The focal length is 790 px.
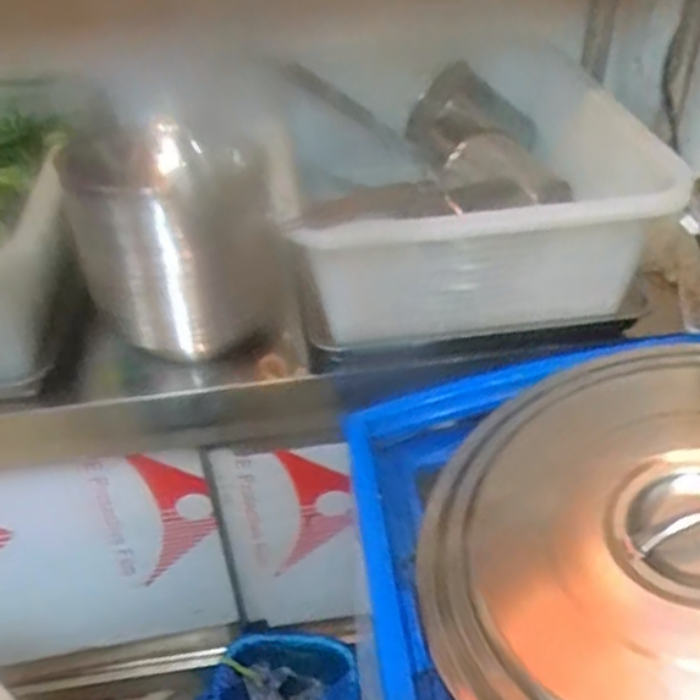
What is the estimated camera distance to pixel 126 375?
87.2cm

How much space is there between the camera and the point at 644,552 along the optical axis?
0.63 metres

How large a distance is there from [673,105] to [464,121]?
10.04 inches

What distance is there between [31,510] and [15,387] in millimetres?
246

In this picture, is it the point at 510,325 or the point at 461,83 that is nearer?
the point at 510,325

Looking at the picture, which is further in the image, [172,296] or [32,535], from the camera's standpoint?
[32,535]

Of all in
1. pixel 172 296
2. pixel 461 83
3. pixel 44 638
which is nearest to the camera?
pixel 172 296

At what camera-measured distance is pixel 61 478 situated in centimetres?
98.5

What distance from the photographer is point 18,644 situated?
1.20 meters

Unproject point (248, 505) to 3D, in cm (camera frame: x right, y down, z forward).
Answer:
(-13.5, 20.6, 104.6)

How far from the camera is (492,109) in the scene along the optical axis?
3.471ft

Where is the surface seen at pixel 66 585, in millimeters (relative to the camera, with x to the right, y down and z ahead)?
(-406, 338, 1127)

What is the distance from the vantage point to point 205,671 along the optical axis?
1251 millimetres

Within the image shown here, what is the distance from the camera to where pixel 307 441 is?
960mm

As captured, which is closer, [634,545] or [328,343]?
[634,545]

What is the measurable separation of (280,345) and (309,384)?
0.06m

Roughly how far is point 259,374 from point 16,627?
0.62 metres

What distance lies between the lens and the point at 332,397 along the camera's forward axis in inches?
35.89

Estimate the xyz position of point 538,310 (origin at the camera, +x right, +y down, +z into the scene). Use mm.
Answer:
(204, -42, 859)

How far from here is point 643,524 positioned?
64.2 centimetres

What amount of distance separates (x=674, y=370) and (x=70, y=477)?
0.71m

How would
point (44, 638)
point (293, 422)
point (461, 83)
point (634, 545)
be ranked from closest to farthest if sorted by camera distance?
point (634, 545)
point (293, 422)
point (461, 83)
point (44, 638)

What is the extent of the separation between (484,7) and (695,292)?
61.6cm
